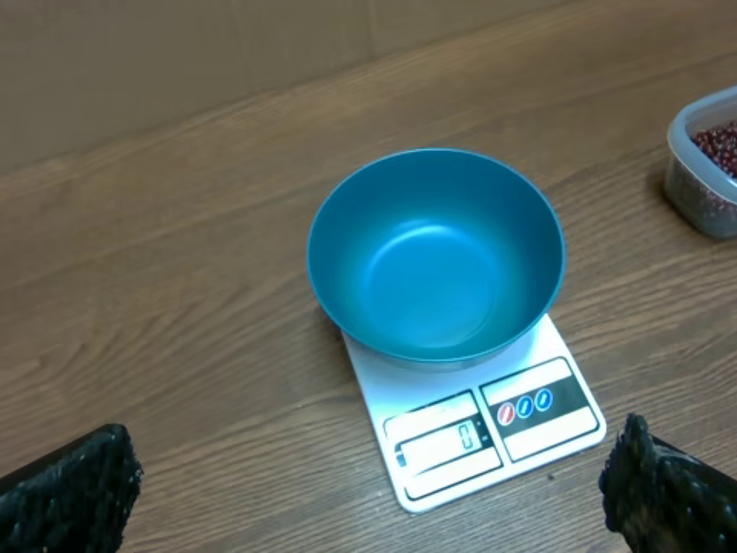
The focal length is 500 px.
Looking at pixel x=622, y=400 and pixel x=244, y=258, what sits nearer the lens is pixel x=622, y=400.
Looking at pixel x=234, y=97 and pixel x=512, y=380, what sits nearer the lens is pixel x=512, y=380.
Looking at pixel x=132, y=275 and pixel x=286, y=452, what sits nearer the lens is pixel x=286, y=452.
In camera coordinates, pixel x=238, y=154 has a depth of fifty-four centimetres.
